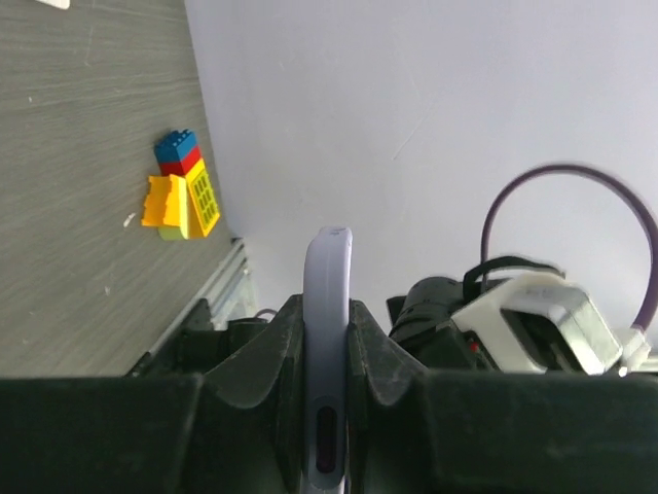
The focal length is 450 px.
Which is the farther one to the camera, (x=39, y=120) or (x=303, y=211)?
(x=303, y=211)

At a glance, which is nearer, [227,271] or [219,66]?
[219,66]

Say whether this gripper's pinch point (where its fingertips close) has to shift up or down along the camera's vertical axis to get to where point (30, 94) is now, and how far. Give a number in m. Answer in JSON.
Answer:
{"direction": "up", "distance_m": 0.150}

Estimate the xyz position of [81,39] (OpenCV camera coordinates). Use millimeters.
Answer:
(-250, -209, 446)

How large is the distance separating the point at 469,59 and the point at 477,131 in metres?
0.114

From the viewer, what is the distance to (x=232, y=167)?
80.0 centimetres

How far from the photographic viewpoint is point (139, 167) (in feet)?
1.767

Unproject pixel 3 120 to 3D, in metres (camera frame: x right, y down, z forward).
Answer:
(-0.260, -0.100, 0.352)

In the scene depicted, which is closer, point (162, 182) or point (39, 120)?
point (39, 120)

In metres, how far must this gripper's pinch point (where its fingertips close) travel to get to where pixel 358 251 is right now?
0.693

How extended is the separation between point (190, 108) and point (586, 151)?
25.45 inches

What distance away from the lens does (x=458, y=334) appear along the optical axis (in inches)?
8.95

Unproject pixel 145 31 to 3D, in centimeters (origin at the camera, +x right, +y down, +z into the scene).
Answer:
(-23.5, -27.5, 56.4)

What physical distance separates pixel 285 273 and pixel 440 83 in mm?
442

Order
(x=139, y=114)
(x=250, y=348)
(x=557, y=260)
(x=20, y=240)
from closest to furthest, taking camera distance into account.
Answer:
(x=250, y=348)
(x=20, y=240)
(x=139, y=114)
(x=557, y=260)

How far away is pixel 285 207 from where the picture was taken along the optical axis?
0.822 metres

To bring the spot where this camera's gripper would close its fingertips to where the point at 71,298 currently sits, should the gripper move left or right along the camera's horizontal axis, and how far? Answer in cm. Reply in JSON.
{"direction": "left", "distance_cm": 24.0}

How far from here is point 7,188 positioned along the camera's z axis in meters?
0.351

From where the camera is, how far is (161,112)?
23.49 inches

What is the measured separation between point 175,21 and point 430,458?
741 millimetres

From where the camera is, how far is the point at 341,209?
2.662ft

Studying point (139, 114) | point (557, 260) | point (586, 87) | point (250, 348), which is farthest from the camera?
point (557, 260)

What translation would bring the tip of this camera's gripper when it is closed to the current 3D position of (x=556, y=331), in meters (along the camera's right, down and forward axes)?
(0.109, 0.021, 0.056)

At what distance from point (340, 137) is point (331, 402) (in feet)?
2.269

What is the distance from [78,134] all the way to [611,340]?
46.9 centimetres

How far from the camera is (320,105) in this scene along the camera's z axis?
745 millimetres

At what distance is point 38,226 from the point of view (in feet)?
1.246
